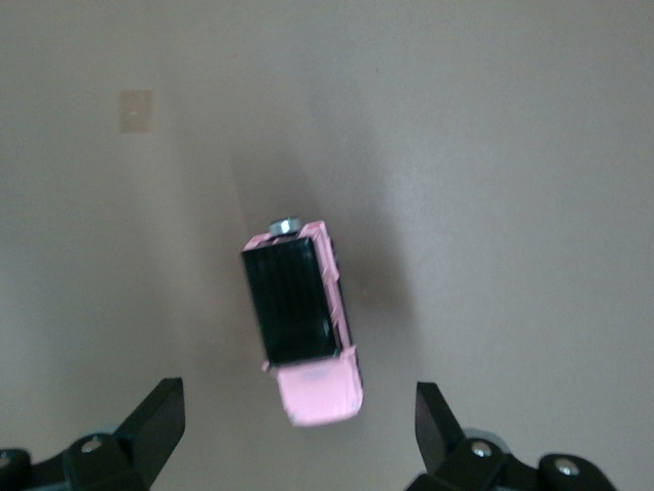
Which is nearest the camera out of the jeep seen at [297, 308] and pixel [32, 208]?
the jeep seen at [297, 308]
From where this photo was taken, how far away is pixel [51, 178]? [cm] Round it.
27 cm
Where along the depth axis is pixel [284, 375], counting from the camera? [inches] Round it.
8 in
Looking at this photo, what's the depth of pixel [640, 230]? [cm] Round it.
24 cm
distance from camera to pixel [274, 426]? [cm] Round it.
27 cm
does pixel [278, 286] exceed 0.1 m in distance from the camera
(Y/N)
Y
